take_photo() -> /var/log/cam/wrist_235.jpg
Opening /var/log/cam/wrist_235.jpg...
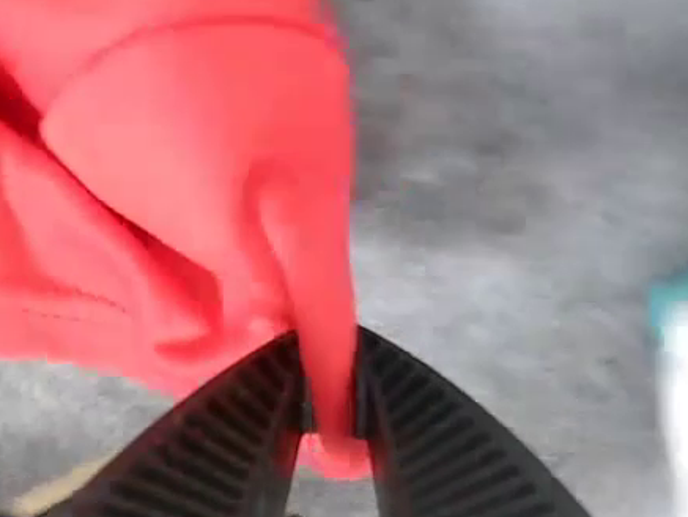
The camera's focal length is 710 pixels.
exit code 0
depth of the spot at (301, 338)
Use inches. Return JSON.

{"answer_in": 5.2}

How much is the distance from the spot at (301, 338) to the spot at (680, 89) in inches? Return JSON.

{"answer_in": 4.0}

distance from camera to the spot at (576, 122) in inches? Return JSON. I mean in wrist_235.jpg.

{"answer_in": 6.4}

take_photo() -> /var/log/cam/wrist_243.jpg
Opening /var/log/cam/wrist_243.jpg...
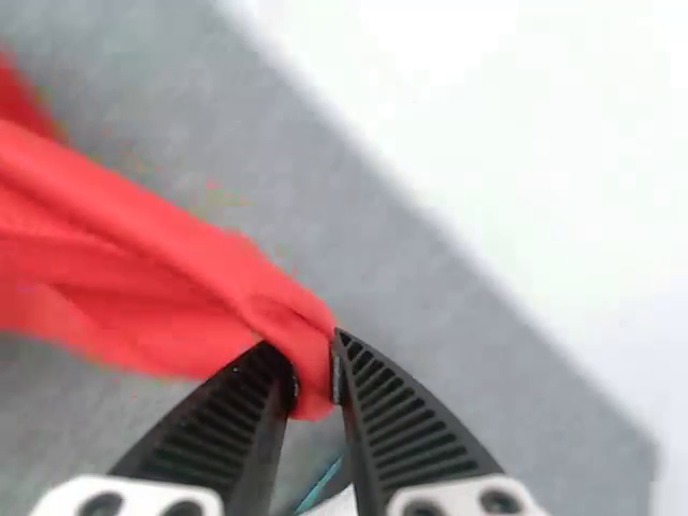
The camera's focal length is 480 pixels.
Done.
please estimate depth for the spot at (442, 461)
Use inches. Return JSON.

{"answer_in": 3.4}

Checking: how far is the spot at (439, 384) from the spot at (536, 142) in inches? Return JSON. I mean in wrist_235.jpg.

{"answer_in": 3.0}

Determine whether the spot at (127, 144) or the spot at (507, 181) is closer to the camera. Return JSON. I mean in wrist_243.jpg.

{"answer": "spot at (127, 144)"}

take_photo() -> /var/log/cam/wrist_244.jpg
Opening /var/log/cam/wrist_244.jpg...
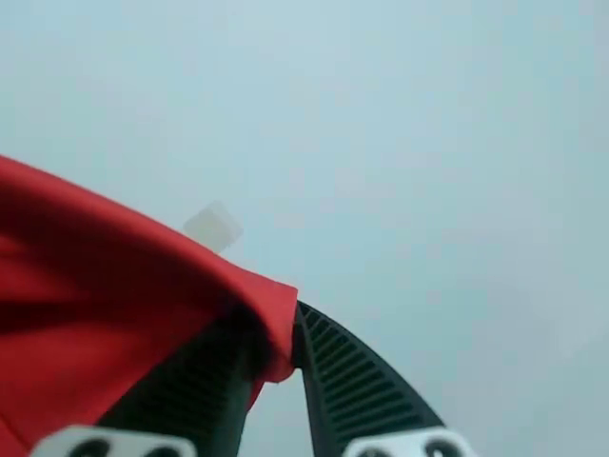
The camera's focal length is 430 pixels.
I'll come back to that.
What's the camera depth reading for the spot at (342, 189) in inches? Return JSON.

{"answer_in": 13.9}

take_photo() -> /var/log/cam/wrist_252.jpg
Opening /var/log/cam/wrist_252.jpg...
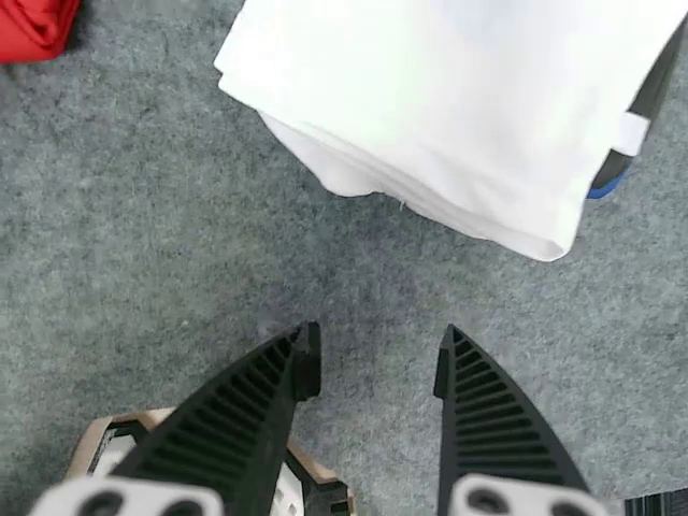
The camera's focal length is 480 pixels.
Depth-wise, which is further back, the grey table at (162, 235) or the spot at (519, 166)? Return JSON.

{"answer": "grey table at (162, 235)"}

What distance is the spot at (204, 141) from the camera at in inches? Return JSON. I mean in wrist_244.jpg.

{"answer_in": 12.7}

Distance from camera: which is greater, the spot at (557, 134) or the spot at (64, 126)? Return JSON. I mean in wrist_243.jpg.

{"answer": "spot at (557, 134)"}

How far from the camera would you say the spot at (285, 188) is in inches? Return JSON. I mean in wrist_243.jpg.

{"answer_in": 16.9}

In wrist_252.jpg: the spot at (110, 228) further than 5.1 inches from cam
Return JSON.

{"answer": true}

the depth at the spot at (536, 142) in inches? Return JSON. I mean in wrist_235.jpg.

{"answer_in": 6.6}

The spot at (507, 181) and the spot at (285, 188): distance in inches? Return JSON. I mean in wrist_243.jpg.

{"answer_in": 8.6}

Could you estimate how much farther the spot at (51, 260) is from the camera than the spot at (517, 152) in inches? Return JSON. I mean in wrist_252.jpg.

{"answer_in": 1.9}

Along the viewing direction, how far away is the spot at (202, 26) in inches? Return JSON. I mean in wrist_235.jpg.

{"answer_in": 5.4}

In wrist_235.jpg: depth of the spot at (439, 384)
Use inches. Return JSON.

{"answer_in": 4.6}

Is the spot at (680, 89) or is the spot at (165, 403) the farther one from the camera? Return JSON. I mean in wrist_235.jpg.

{"answer": "spot at (165, 403)"}

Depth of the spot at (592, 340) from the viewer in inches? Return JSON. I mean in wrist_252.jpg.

{"answer_in": 10.6}

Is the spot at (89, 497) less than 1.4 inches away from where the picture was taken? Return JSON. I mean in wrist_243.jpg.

{"answer": false}

